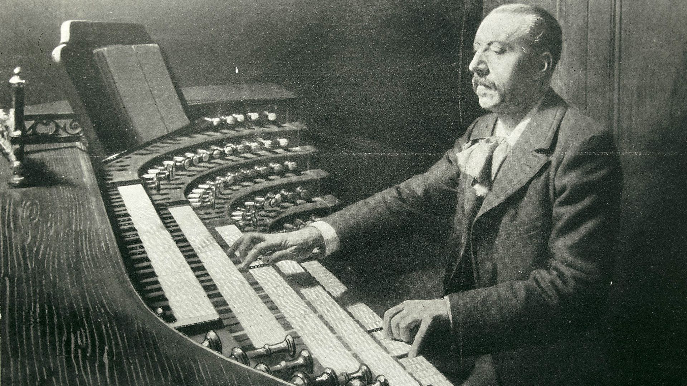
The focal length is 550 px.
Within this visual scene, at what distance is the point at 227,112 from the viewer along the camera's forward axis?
2600 millimetres

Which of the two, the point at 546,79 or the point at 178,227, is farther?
the point at 178,227

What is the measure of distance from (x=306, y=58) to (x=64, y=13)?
39.6 inches

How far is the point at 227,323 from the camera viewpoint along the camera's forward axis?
135 cm

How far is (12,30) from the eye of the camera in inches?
81.5

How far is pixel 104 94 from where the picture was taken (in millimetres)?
2330

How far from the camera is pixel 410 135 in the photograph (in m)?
1.85

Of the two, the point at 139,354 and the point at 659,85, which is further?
the point at 659,85

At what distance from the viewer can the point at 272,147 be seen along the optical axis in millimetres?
2486

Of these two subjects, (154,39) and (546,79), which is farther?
(154,39)

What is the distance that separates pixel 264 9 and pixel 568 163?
1285 millimetres

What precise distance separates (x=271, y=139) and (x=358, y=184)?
0.76 metres

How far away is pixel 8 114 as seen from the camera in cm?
202

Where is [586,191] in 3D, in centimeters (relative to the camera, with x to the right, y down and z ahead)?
(62, 0, 140)

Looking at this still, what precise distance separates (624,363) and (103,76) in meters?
2.24

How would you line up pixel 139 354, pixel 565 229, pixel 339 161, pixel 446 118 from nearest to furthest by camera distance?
pixel 139 354 < pixel 565 229 < pixel 446 118 < pixel 339 161

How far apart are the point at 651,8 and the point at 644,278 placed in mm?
736

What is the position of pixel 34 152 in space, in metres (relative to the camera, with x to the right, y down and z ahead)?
(-1.30, -0.17, 2.31)

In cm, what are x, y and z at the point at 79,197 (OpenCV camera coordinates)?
(-86, 2, 179)

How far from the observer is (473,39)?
65.0 inches

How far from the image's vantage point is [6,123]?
196 cm

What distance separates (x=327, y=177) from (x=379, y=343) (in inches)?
32.7

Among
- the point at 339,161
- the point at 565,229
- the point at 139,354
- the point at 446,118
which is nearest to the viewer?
the point at 139,354
